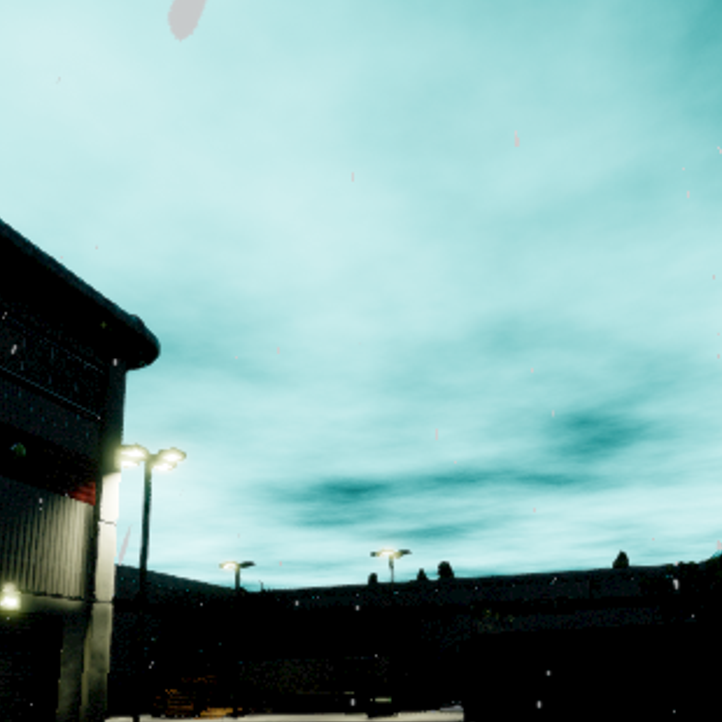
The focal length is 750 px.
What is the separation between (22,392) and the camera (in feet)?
69.7

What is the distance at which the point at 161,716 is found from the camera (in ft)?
166

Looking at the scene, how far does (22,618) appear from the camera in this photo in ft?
65.3

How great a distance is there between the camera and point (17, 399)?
21025 millimetres

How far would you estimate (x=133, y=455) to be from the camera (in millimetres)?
24505

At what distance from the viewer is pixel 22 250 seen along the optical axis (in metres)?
20.6

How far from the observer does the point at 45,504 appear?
69.5 ft

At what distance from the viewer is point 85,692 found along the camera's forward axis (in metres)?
20.9
